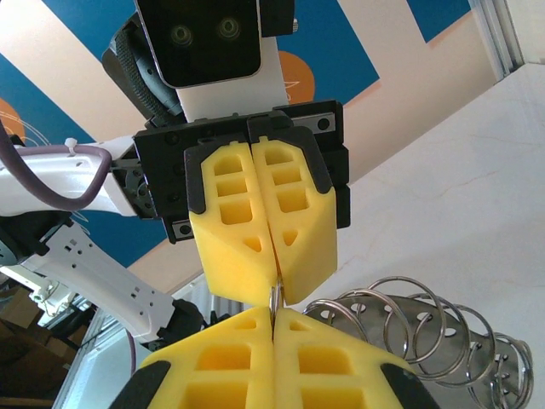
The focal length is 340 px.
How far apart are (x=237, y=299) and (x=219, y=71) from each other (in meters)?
0.090

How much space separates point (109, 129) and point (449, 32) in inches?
27.91

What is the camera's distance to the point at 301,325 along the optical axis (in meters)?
0.081

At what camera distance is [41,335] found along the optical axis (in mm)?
2528

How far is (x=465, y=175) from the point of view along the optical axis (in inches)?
21.01

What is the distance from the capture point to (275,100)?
162 mm

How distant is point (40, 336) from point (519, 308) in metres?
3.089

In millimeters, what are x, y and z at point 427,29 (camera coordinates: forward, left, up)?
(655, -309, 346)

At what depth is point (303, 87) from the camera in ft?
2.218

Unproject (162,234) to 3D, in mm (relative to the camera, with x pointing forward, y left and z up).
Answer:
(797, 259, -72)

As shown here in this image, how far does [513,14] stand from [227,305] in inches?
30.86

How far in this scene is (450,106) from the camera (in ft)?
2.406

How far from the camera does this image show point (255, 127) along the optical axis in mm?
142

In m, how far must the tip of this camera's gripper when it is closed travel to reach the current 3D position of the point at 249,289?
0.014

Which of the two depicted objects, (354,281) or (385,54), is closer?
(354,281)

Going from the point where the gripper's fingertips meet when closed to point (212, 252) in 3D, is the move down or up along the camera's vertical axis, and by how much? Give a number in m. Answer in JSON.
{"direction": "up", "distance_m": 0.018}

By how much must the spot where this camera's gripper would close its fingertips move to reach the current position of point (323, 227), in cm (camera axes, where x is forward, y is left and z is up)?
(1.5, -1.6, 2.6)

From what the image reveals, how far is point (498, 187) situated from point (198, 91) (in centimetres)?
49.0

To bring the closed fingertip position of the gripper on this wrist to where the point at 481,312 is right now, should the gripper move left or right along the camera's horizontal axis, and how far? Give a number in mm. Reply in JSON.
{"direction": "right", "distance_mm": 236}

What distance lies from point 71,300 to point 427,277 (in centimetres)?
124.7

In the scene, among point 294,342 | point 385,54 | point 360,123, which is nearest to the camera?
point 294,342

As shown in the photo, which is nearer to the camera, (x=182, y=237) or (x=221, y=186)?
(x=221, y=186)

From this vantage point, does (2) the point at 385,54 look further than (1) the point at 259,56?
Yes

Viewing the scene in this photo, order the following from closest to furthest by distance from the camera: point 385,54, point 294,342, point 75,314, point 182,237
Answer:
1. point 294,342
2. point 182,237
3. point 385,54
4. point 75,314

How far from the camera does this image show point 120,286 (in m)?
0.449

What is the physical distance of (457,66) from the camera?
0.696 metres

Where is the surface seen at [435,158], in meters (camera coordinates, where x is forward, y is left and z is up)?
(0.610, -0.302, 0.085)
